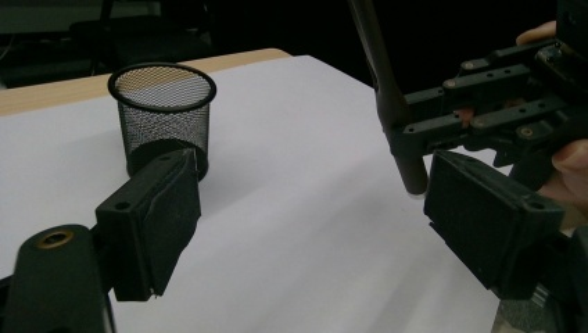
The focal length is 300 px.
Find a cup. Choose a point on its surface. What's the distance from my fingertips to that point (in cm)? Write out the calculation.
Where the fingertips would meet: at (320, 171), depth ≈ 11.2 cm
Cup: at (164, 115), depth ≈ 24.4 cm
Forward = object depth − fingertip depth = 24.4 − 11.2 = 13.2 cm
Right of the fingertips ≈ -11.5 cm
Down from the fingertips ≈ -4.3 cm
Distance = √(forward² + right² + down²) = √(13.2² + (-11.5)² + (-4.3)²) = 18.0 cm
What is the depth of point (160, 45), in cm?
106.2
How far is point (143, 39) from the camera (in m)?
1.070
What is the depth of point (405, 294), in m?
0.271
